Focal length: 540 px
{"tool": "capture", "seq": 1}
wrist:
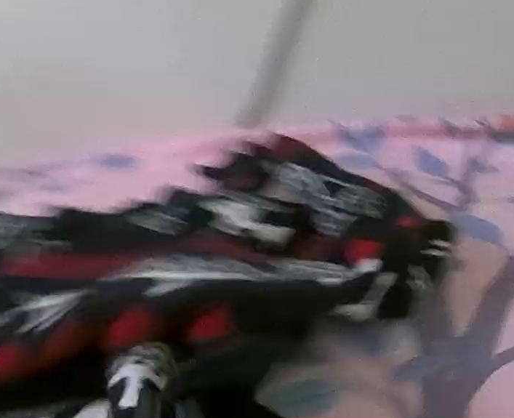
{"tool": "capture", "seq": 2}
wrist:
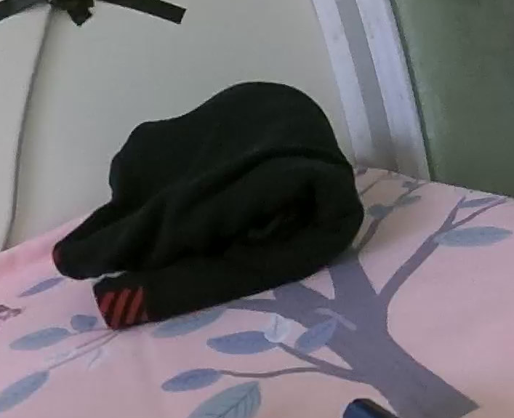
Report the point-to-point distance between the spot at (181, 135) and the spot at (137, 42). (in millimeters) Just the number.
182
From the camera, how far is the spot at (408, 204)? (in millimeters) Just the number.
371
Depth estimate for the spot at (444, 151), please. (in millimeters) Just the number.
526
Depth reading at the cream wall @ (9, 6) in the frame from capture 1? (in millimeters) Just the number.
523
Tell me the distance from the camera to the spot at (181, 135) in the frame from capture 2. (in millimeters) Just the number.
393
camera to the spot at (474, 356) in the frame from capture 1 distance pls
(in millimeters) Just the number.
235
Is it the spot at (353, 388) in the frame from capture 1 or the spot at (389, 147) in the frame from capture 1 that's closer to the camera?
spot at (353, 388) in the frame from capture 1
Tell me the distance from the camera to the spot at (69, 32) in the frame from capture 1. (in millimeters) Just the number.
533
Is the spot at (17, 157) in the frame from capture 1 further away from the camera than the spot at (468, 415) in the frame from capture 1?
Yes.
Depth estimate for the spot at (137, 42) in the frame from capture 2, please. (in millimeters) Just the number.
519
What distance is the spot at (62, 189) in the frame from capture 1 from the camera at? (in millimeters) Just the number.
530
